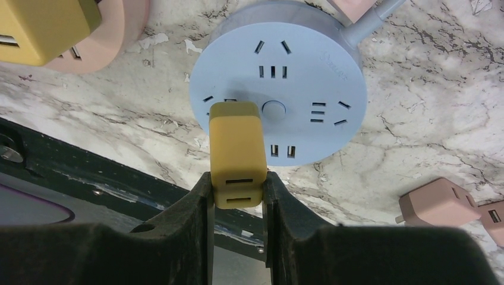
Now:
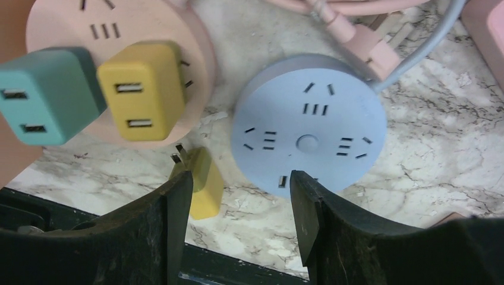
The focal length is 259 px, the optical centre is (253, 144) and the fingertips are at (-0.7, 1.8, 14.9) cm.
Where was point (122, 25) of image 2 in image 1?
out of view
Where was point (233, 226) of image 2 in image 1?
[197, 166]
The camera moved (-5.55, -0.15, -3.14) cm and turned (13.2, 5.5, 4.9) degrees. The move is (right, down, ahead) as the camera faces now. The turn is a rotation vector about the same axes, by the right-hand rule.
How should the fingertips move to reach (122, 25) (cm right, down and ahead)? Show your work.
Same point in image 1: out of view, so can't triangulate
Estimated depth ~ 14.0 cm
Right of the camera = (x - centre x) * depth / focal length = (122 - 253) * 14.0 / 259 = -7.1 cm
Down from the camera = (y - centre y) * depth / focal length = (25 - 144) * 14.0 / 259 = -6.4 cm
Offset = (right, down, depth) - fingertips = (-7.1, -6.4, 14.0) - (-0.7, 1.8, 14.9) = (-6.4, -8.2, -0.9) cm
Between the fingers? no
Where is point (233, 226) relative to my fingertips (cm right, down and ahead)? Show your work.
Same point in image 1: (197, 166)
Lens distortion: small
Corrected for the turn = (197, 166) rotated by (-13.2, -5.5, -4.9) degrees = (172, 236)
Parallax in x = 172 - 233 = -61 px
Pixels from centre = 172 - 253 = -81 px
Depth = (focal length * move right - pixels from centre * move ahead) / parallax = (259 * (-5.55) - (-81) * (-3.14)) / (-61) = (-1437.45 - 254.34) / (-61) = -1691.79 / (-61) = 27.7 cm
Right of the camera = (x - centre x) * depth / focal length = (233 - 253) * 27.7 / 259 = -2.1 cm
Down from the camera = (y - centre y) * depth / focal length = (226 - 144) * 27.7 / 259 = 8.8 cm
Offset = (right, down, depth) - fingertips = (-2.1, 8.8, 27.7) - (-0.7, 1.8, 14.9) = (-1.4, 7.0, 12.8) cm
Between the fingers? no
